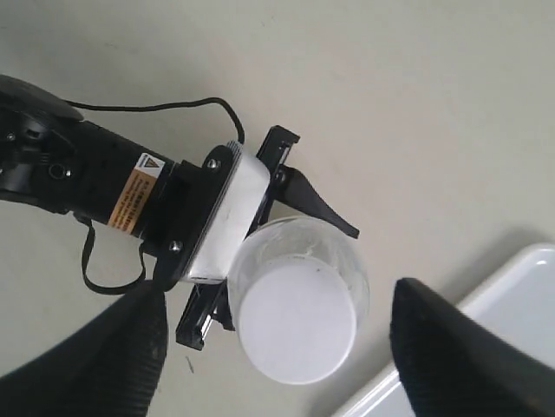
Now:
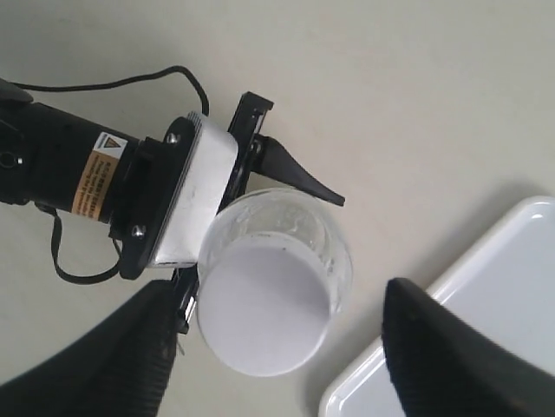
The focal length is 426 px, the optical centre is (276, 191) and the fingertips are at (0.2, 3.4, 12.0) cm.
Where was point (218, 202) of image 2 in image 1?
[248, 225]
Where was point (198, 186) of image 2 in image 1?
[232, 209]
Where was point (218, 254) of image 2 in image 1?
[252, 273]
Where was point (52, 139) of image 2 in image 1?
[99, 155]
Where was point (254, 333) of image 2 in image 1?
[288, 339]
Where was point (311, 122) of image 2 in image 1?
[331, 158]
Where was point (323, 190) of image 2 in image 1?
[339, 221]
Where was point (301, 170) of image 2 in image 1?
[320, 201]
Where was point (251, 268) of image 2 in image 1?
[287, 283]
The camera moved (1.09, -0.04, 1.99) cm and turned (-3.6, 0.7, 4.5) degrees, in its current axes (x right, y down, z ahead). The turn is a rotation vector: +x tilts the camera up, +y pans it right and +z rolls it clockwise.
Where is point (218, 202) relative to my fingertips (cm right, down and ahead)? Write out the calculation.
Match in image 1: (248, 225)
Lens distortion: small
Corrected for the turn = (248, 225) rotated by (3.6, -0.7, -4.5) degrees = (245, 200)
Parallax in x = 245 − 218 = 27 px
Pixels from centre = 245 − 276 = -31 px
Depth = (focal length × move right − pixels from centre × move ahead) ÷ parallax = (426 × 1.09 − (-31) × 1.99) ÷ 27 = (464.34 − (-61.69)) ÷ 27 = 526.03 ÷ 27 = 19.5 cm
Right of the camera = (x − centre x) × depth ÷ focal length = (218 − 276) × 19.5 ÷ 426 = -2.7 cm
Down from the camera = (y − centre y) × depth ÷ focal length = (202 − 191) × 19.5 ÷ 426 = 0.5 cm
From the fingertips = (right, down, depth) − fingertips = (-2.7, 0.5, 19.5) − (0.2, 3.4, 12.0) = (-2.9, -2.9, 7.5) cm
Between the fingers? no
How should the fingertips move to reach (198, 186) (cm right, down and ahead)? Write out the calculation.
Match in image 1: (232, 209)
Lens distortion: small
Corrected for the turn = (232, 209) rotated by (3.6, -0.7, -4.5) degrees = (227, 186)
Parallax in x = 227 − 198 = 29 px
Pixels from centre = 227 − 276 = -49 px
Depth = (focal length × move right − pixels from centre × move ahead) ÷ parallax = (426 × 1.09 − (-49) × 1.99) ÷ 29 = (464.34 − (-97.51)) ÷ 29 = 561.85 ÷ 29 = 19.4 cm
Right of the camera = (x − centre x) × depth ÷ focal length = (198 − 276) × 19.4 ÷ 426 = -3.6 cm
Down from the camera = (y − centre y) × depth ÷ focal length = (186 − 191) × 19.4 ÷ 426 = -0.2 cm
From the fingertips = (right, down, depth) − fingertips = (-3.6, -0.2, 19.4) − (0.2, 3.4, 12.0) = (-3.8, -3.6, 7.4) cm
Between the fingers? no
